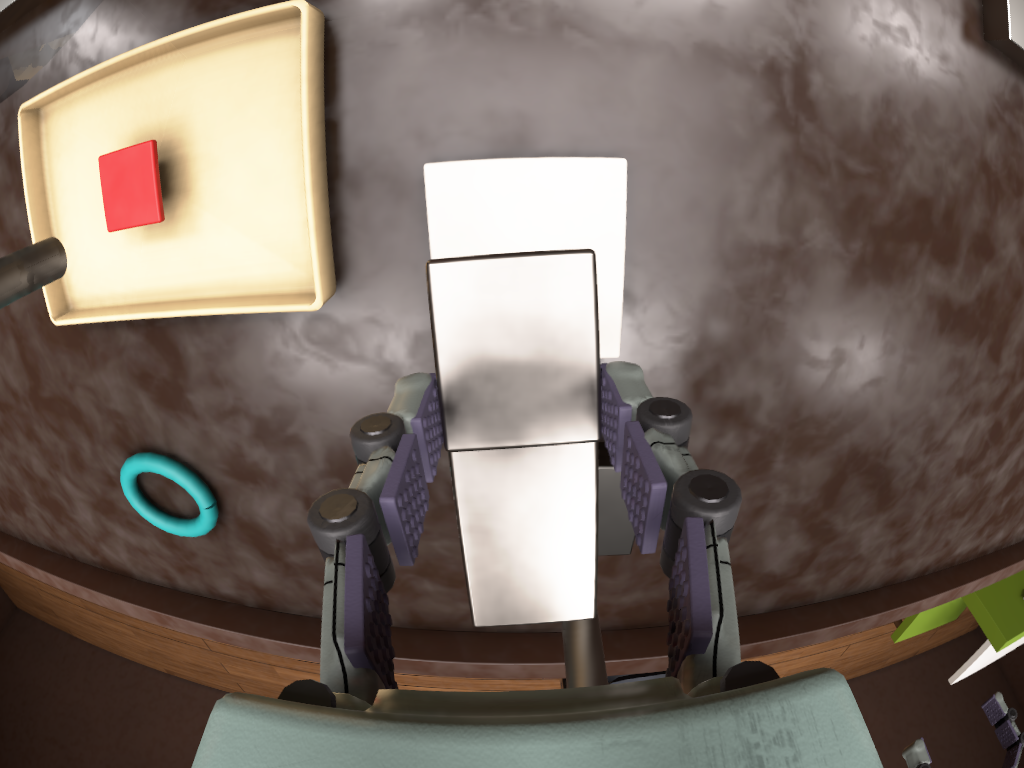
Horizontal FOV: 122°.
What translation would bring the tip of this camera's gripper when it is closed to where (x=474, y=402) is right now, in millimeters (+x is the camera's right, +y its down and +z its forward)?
(-14, -7, 6)

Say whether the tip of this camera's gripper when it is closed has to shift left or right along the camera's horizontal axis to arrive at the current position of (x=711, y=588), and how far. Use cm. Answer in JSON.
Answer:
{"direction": "right", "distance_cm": 3.1}

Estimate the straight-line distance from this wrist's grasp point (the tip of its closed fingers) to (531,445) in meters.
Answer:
0.012

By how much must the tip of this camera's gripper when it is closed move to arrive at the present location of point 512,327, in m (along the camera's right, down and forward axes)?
(-0.003, -0.029, 0.000)

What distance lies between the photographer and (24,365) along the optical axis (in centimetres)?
30.5

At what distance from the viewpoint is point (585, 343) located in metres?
0.141

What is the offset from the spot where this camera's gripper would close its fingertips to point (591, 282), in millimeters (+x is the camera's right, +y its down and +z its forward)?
(20, -42, -3)

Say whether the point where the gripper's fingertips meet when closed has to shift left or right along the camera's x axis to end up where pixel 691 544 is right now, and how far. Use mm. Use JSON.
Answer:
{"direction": "right", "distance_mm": 30}

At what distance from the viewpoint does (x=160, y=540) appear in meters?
0.406

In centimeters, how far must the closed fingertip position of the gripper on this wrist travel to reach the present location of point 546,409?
1.1

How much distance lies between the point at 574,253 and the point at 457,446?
6.8 centimetres

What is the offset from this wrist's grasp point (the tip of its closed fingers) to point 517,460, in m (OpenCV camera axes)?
(-0.001, 0.013, 0.018)

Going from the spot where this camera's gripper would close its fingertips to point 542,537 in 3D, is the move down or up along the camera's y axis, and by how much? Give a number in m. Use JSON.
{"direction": "down", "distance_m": 0.042}

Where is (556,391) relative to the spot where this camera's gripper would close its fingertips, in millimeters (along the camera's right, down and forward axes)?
(11, -10, 5)

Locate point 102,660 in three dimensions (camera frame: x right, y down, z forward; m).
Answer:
(-3.037, 2.051, 2.234)

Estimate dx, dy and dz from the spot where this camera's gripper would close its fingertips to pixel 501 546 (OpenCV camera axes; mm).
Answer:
(-6, 45, 26)

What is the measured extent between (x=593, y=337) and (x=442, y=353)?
4.5 cm

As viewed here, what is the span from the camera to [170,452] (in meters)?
0.348

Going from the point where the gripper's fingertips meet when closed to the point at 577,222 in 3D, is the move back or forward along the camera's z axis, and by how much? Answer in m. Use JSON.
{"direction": "forward", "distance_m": 0.113}

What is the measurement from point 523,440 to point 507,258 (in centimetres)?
5.5
